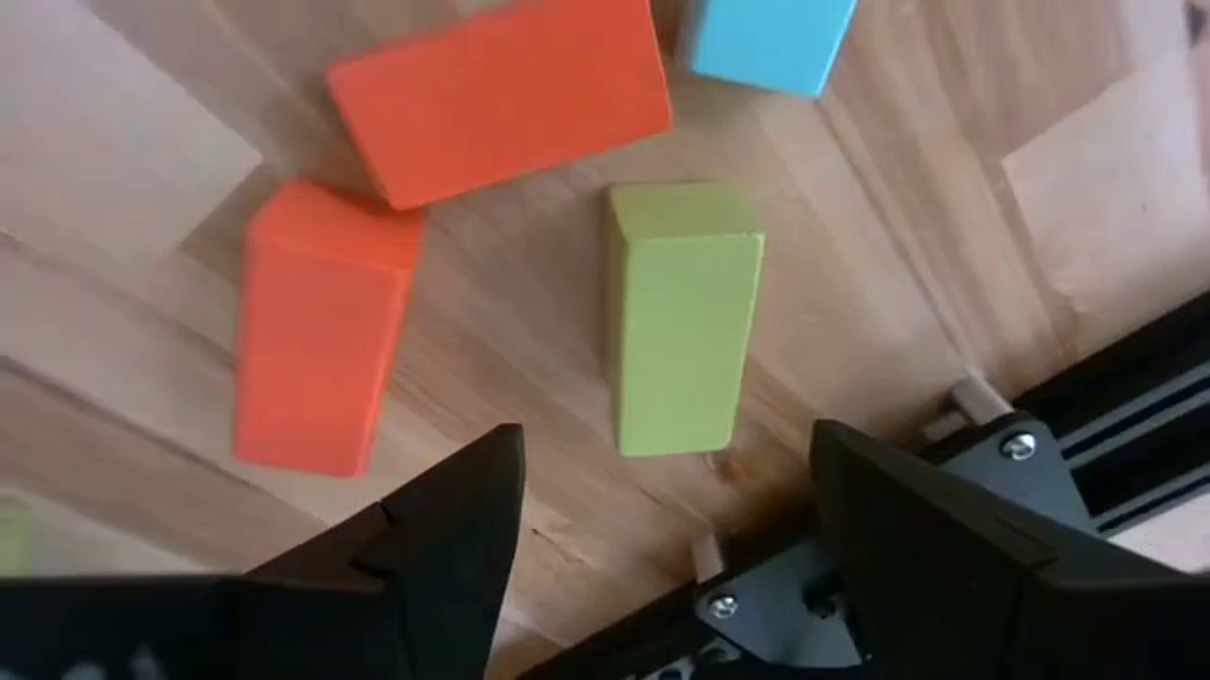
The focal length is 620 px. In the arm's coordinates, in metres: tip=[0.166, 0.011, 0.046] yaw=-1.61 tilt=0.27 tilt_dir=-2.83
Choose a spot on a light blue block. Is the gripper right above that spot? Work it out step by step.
Light blue block: at (762, 44)
Going straight down, the gripper lands at: (653, 345)
Offset right in the image: about 0.022 m
Offset up in the image: about 0.057 m
Image right, in the arm's axes = (cos(yaw), sin(yaw)) = (cos(-1.61), sin(-1.61)) = (-0.039, -0.999)
Image up, in the arm's axes = (-sin(yaw), cos(yaw)) = (0.999, -0.039)
Move = offset right * image right + offset up * image up = 0.022 * (-0.039, -0.999) + 0.057 * (0.999, -0.039) = (0.056, -0.024) m
Target = tip + move = (0.166, 0.011) + (0.056, -0.024) = (0.222, -0.013) m
Length of the move = sqrt(0.056^2 + (-0.024)^2) = 0.061 m
Lined up (within 0.02 m)? 0.061 >= 0.02, so no
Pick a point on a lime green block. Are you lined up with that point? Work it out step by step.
Lime green block: at (687, 235)
Going straight down, the gripper lands at: (653, 345)
Offset right in the image: about 0.007 m
Offset up in the image: about 0.025 m
Image right, in the arm's axes = (cos(yaw), sin(yaw)) = (cos(-1.61), sin(-1.61)) = (-0.039, -0.999)
Image up, in the arm's axes = (-sin(yaw), cos(yaw)) = (0.999, -0.039)
Move = offset right * image right + offset up * image up = 0.007 * (-0.039, -0.999) + 0.025 * (0.999, -0.039) = (0.025, -0.008) m
Target = tip + move = (0.166, 0.011) + (0.025, -0.008) = (0.191, 0.003) m
Length of the move = sqrt(0.025^2 + (-0.008)^2) = 0.026 m
Lined up (within 0.02 m)? 0.026 >= 0.02, so no
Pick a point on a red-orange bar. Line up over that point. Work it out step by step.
Red-orange bar: at (526, 87)
Going straight down, the gripper lands at: (653, 345)
Offset right in the image: about -0.023 m
Offset up in the image: about 0.051 m
Image right, in the arm's axes = (cos(yaw), sin(yaw)) = (cos(-1.61), sin(-1.61)) = (-0.039, -0.999)
Image up, in the arm's axes = (-sin(yaw), cos(yaw)) = (0.999, -0.039)
Move = offset right * image right + offset up * image up = -0.023 * (-0.039, -0.999) + 0.051 * (0.999, -0.039) = (0.052, 0.021) m
Target = tip + move = (0.166, 0.011) + (0.052, 0.021) = (0.218, 0.032) m
Length of the move = sqrt(0.052^2 + 0.021^2) = 0.056 m
Lined up before moving (within 0.02 m)? 0.056 >= 0.02, so no
